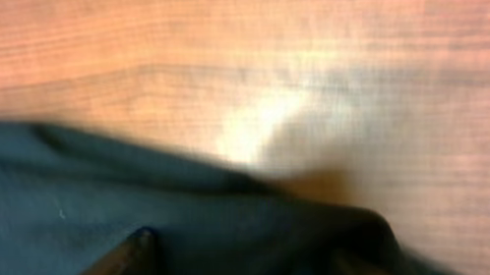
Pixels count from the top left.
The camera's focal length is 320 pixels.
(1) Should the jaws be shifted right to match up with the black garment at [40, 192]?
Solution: nope
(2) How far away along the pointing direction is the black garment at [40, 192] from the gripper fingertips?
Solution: ~4.8 centimetres
